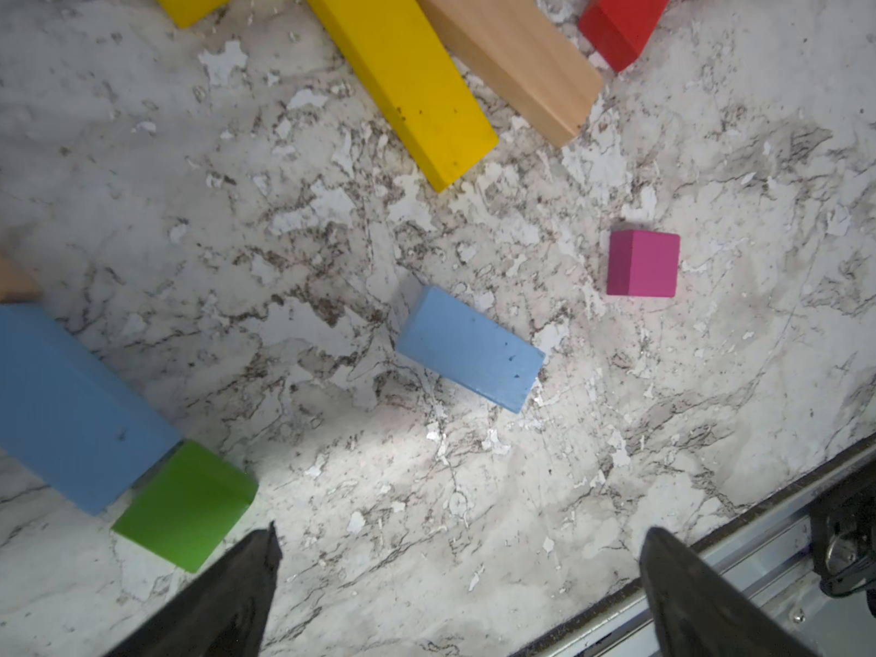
Q1. aligned with the magenta cube within 50 millimeters? (Y/N)
A1. N.

Q2. Work out how far left or right the yellow block at (385, 37) is from the claw. Use a full sentence.
A2. The left/right gap between the gripper fingers and the yellow block at (385, 37) measures 24 millimeters left.

Q3. How should I move — left/right, up/down — so the gripper aims at the light blue block at (451, 338)? Use a full sentence.
A3. You point straight at the light blue block at (451, 338) after moving 0 millimeters right and 18 millimeters up.

Q4. From this vantage point, how far off is the light blue block at (451, 338)? Use a full sentence.
A4. The distance from the camera to the light blue block at (451, 338) comes out to 153 millimeters.

